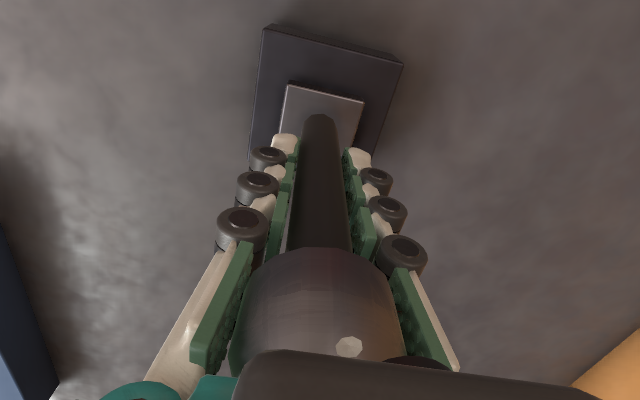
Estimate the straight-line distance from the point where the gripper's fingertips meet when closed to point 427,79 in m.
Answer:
0.148

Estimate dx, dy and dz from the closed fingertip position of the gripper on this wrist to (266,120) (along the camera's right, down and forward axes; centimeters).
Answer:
(-3.6, -4.5, 7.2)

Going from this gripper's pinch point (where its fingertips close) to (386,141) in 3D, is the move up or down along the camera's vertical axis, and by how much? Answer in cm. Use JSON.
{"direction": "up", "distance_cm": 3.9}

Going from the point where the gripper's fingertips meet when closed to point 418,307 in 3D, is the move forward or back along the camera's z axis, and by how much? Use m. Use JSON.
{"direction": "back", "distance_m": 0.069}

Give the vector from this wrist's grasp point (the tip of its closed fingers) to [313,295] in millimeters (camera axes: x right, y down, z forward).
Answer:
(-1, 29, -85)

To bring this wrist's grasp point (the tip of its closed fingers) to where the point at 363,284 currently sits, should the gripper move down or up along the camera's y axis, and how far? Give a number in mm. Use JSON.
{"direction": "down", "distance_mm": 28}

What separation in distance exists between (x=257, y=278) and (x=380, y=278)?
2.9 cm

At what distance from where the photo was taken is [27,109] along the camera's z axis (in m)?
0.256

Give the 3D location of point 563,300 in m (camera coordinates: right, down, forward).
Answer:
(0.282, 0.116, 0.375)

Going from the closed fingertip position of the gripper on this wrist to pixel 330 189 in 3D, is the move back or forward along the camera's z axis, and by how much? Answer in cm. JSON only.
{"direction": "back", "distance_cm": 3.0}

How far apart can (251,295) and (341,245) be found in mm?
32

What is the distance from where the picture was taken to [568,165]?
11.10 inches

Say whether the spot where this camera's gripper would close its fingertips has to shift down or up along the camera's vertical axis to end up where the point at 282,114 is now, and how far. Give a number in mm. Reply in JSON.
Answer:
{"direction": "up", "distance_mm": 45}

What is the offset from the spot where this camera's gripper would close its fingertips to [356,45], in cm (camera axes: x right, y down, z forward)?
(2.6, -9.8, 7.5)

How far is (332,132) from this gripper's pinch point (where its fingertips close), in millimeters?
36

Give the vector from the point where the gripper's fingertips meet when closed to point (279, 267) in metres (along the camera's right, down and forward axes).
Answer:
(-0.009, 0.025, -0.075)

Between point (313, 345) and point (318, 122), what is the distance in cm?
13.9

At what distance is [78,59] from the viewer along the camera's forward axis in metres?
0.236

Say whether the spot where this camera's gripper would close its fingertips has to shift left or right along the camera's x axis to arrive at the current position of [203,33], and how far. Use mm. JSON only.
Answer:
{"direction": "left", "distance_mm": 81}

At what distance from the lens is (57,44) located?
0.230 m
